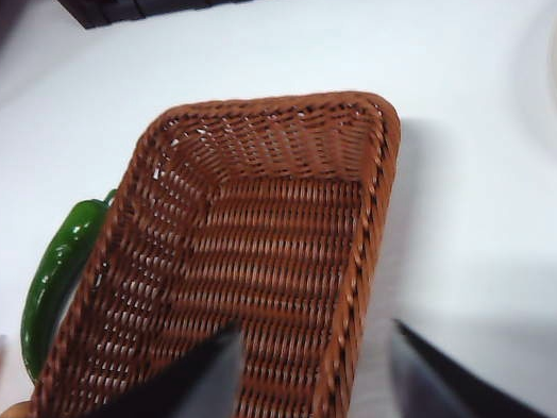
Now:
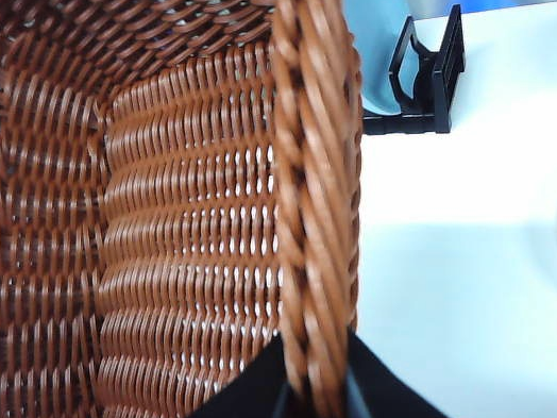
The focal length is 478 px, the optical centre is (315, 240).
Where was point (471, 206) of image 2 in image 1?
[442, 63]
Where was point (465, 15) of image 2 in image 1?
out of view
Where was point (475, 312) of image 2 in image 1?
[445, 193]
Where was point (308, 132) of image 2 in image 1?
moved
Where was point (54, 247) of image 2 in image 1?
out of view
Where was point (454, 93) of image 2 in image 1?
out of view
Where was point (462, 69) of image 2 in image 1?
out of view
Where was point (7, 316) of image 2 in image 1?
out of view
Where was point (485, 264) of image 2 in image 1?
[457, 133]
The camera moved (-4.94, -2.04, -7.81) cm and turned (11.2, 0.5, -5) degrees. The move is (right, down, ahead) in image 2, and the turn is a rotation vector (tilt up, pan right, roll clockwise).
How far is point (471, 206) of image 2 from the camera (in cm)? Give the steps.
Match in image 1: (442, 63)
Lens distortion: small
Without the rotation = (442, 63) rotated by (-11.2, -0.5, 5) degrees = (442, 174)
Parallax in y = 174 - 206 = -32 px
Pixels from centre = 174 - 240 = -66 px
Depth = (focal length * move down - pixels from centre * move ahead) / parallax = (478 * (-2.04) - (-66) * (-7.81)) / (-32) = (-975.12 - 515.46) / (-32) = -1490.58 / (-32) = 46.6 cm
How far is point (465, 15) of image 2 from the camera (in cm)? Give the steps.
Match in image 1: out of view, so can't triangulate
Estimated depth ~ 67.3 cm
